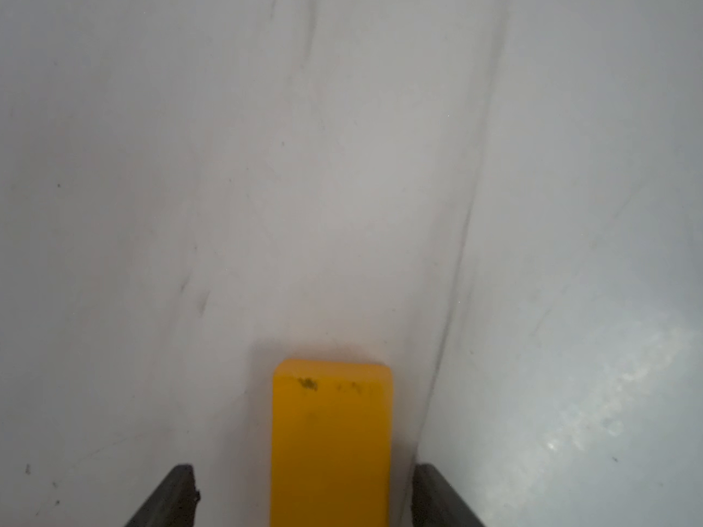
Question: I'm checking: the surface at (38, 119) further than 6 inches from the camera? Answer in JSON.
Answer: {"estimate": false}

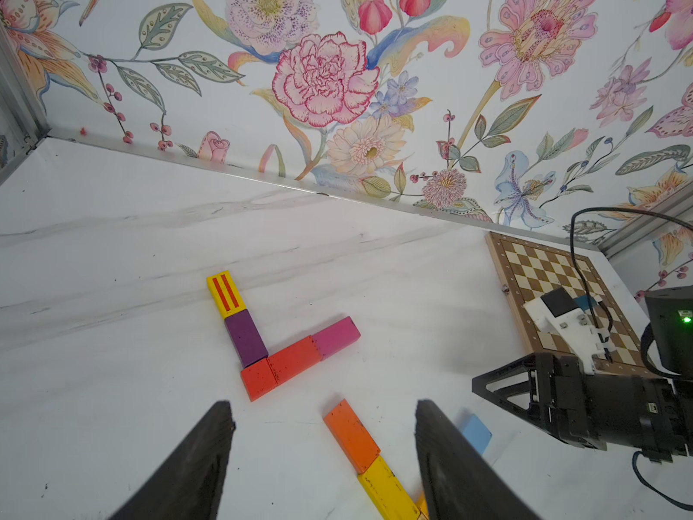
Question: I'm checking: the surface at (651, 332) further than 20 inches from the camera? Answer in JSON.
Answer: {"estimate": false}

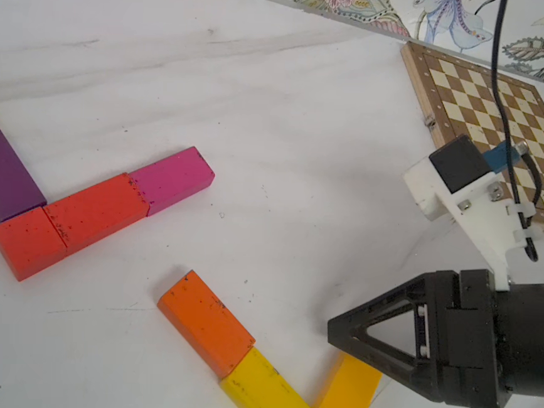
Question: I'm checking: the surface at (272, 29) further than 11 inches from the camera? Answer in JSON.
Answer: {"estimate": true}

